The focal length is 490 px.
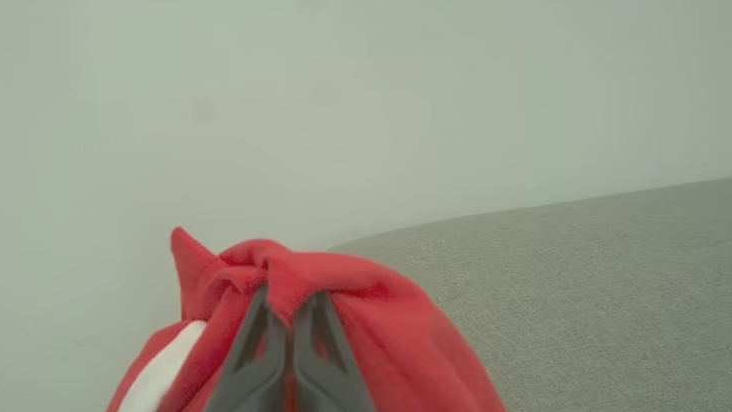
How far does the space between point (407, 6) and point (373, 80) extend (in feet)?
0.23

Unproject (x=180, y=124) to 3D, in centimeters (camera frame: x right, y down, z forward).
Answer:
(-17.9, -8.0, 48.0)

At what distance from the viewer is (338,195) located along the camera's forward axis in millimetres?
544

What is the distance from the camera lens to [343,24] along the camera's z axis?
18.78 inches

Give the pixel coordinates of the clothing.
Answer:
(448, 407)

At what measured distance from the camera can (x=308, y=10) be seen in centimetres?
46.6

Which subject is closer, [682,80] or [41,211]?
[41,211]

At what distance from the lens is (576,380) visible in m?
0.28

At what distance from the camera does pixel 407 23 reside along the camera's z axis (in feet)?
1.60

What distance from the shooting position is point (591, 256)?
39.4cm

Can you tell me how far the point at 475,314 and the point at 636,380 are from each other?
3.98 inches

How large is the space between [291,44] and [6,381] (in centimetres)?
53.6

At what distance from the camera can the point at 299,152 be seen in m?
0.52

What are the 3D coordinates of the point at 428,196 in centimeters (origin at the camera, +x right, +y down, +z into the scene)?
(7.0, -0.9, 56.5)

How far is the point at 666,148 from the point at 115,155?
23.34 inches

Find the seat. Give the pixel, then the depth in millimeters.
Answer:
(720,336), 301 millimeters

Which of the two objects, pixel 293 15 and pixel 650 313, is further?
pixel 293 15

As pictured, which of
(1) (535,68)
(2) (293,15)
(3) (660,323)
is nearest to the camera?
(3) (660,323)

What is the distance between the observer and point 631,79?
55.2 cm
